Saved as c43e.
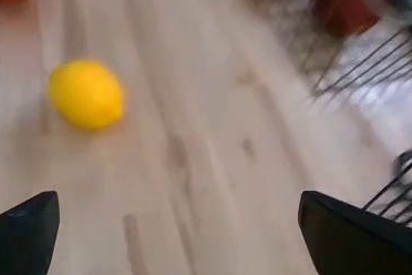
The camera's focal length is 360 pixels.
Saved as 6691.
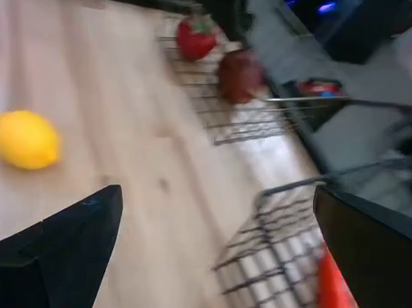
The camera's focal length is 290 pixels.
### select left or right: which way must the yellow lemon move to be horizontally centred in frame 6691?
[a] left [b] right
b

